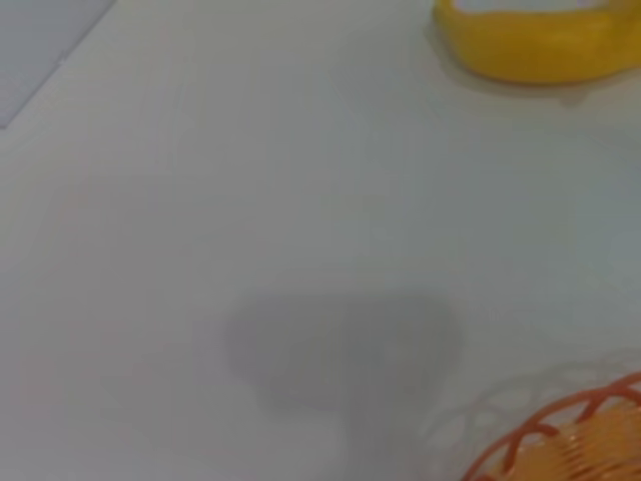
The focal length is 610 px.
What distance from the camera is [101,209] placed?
35.1 centimetres

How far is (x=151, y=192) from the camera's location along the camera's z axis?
1.161 ft

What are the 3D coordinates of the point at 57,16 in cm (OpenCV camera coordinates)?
(-16.6, -14.7, 40.0)

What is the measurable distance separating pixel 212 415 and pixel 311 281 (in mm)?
80

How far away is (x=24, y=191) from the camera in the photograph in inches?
14.45

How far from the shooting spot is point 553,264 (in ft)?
0.970

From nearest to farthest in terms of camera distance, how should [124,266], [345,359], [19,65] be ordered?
[345,359] → [124,266] → [19,65]

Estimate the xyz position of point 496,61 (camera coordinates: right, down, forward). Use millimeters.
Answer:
(104, -103, 349)

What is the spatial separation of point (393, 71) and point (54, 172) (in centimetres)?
21.7

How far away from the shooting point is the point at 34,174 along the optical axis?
373 mm

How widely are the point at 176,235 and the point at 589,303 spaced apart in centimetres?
21.0

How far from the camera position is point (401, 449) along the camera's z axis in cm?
25.6

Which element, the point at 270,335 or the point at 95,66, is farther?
the point at 95,66

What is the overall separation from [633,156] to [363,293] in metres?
0.163

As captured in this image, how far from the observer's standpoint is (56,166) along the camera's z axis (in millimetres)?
375

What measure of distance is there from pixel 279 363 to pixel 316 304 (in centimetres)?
3.5

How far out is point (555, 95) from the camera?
357mm

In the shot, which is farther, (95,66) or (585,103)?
(95,66)

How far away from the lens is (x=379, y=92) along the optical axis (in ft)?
1.238

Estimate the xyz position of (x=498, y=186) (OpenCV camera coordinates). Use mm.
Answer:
(98, -30, 326)

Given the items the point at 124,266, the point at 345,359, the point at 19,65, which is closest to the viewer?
the point at 345,359

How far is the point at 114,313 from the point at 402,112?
198 millimetres

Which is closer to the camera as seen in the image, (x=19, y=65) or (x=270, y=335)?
(x=270, y=335)
